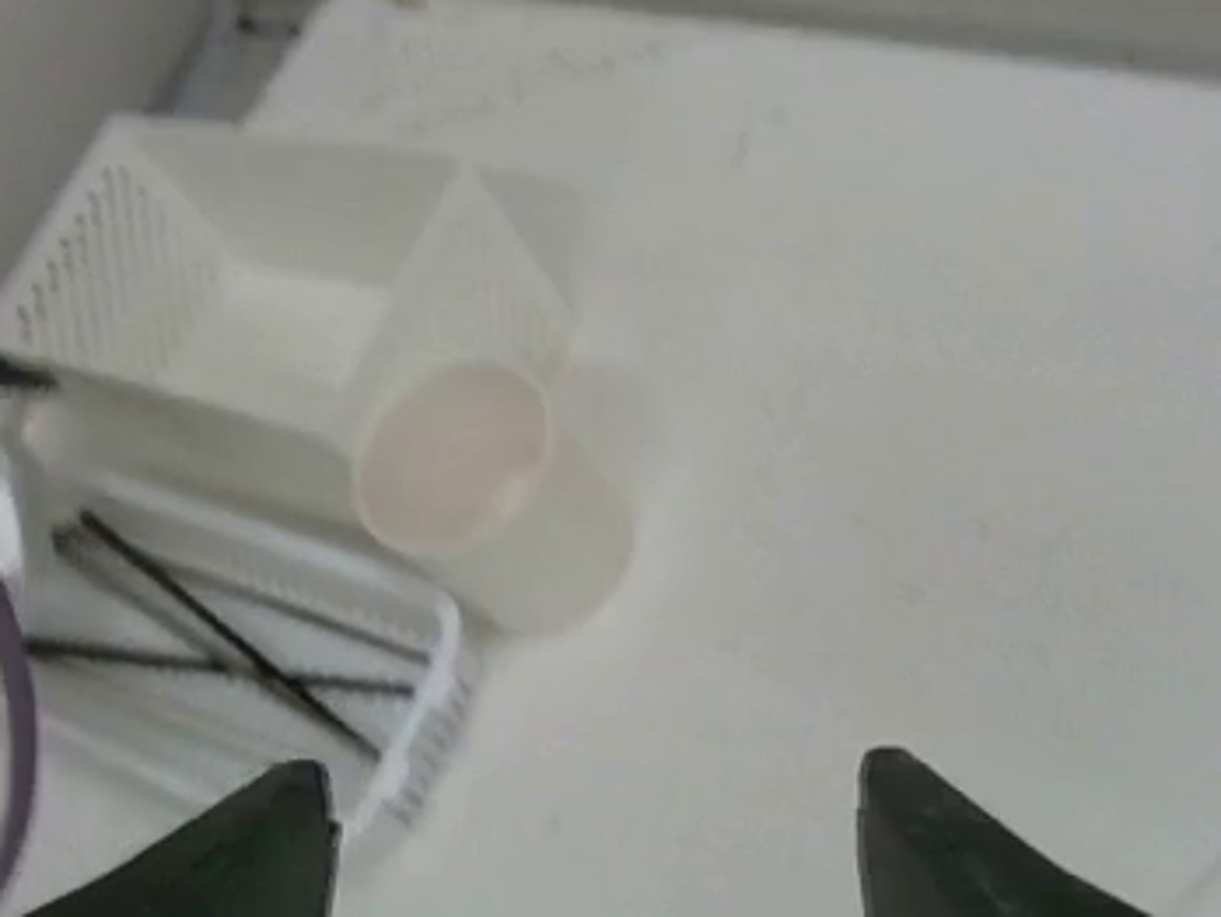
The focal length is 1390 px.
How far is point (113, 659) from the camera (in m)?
0.593
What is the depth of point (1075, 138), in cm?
53.2
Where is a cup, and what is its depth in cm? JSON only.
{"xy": [467, 474], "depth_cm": 51.5}
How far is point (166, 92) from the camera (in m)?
0.865
